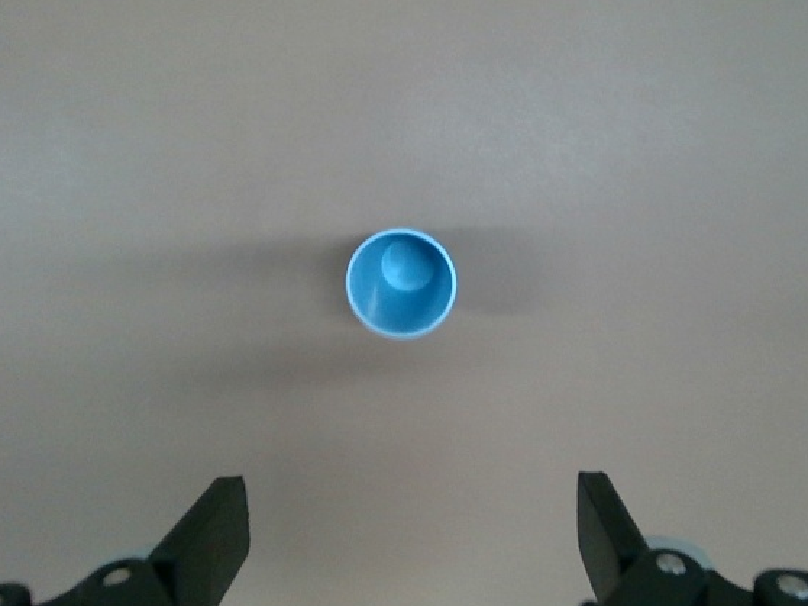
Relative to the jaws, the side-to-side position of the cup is 2.6 cm left.
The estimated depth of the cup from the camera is 49.0 cm.
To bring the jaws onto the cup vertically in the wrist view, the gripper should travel 1.8 cm up.
